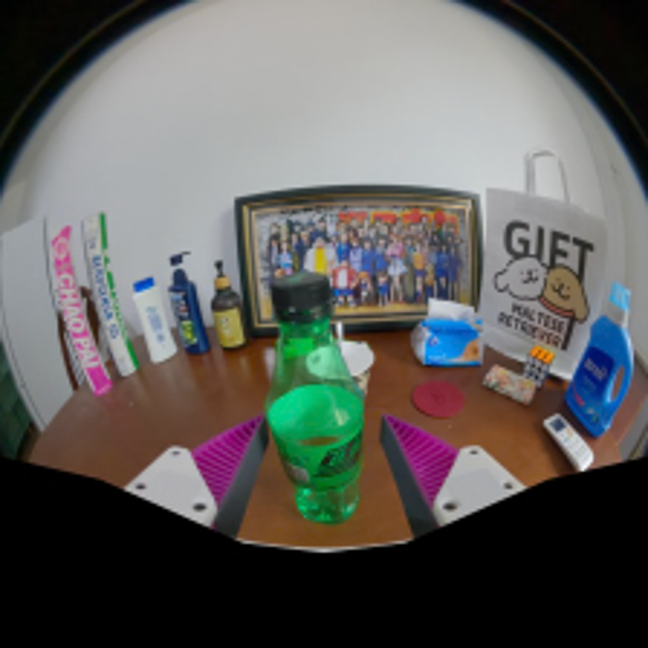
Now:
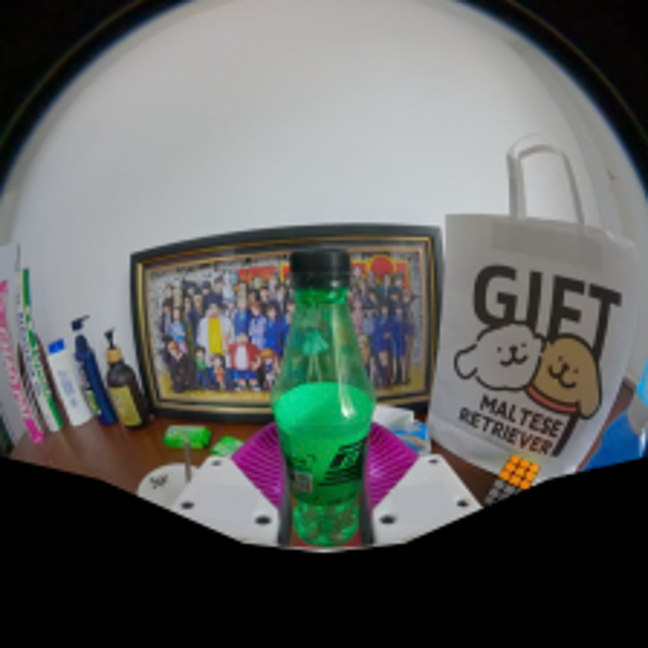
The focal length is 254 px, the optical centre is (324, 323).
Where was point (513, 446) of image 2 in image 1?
[535, 340]
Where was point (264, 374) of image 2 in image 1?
[360, 291]
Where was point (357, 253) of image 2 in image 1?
[423, 206]
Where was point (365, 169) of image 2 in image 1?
[425, 147]
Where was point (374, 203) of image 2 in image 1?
[432, 173]
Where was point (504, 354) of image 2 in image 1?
[524, 275]
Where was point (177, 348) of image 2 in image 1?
[283, 274]
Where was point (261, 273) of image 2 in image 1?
[357, 216]
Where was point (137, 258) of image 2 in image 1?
[242, 202]
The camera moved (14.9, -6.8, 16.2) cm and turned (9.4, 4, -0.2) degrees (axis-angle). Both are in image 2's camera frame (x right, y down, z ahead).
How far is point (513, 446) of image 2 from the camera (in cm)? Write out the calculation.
In image 1: (535, 340)
Lens distortion: too large to triangulate
Estimated depth ≈ 23.7 cm
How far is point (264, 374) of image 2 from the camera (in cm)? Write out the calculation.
In image 1: (360, 291)
Lens distortion: small
With the camera's turn undone = (360, 291) rotated by (-9.4, -4, 0.2) degrees = (342, 333)
Parallax in x = 342 − 264 = 78 px
Pixels from centre = 342 − 324 = 18 px
Depth = (focal length × move right − pixels from centre × move ahead) / parallax = (254 × 14.9 − 18 × 16.2) / 78 = (3784.6 − 291.6) / 78 = 3493 / 78 = 44.8 cm
